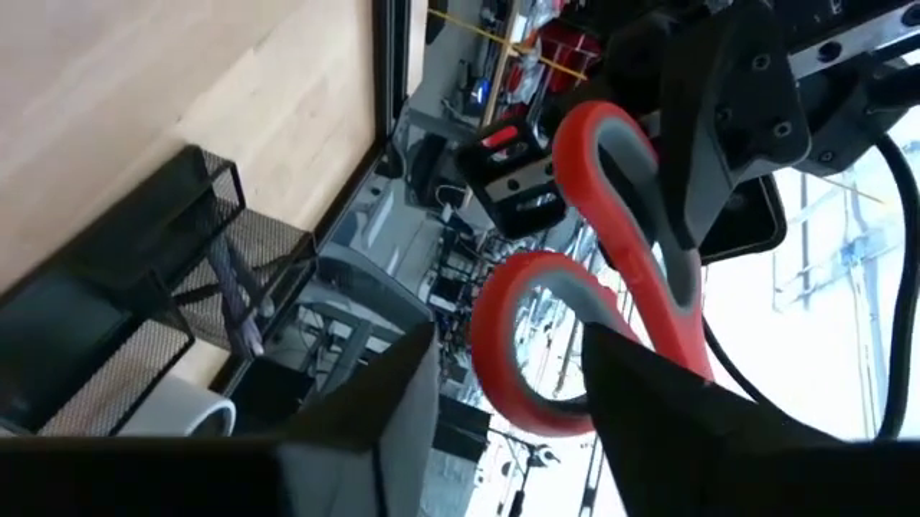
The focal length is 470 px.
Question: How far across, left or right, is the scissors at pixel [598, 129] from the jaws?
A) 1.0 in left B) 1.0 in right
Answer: B)

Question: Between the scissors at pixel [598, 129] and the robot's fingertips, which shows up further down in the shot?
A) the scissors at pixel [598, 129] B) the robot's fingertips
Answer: B)

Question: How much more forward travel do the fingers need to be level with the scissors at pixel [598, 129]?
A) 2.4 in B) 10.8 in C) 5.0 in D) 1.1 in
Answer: D)

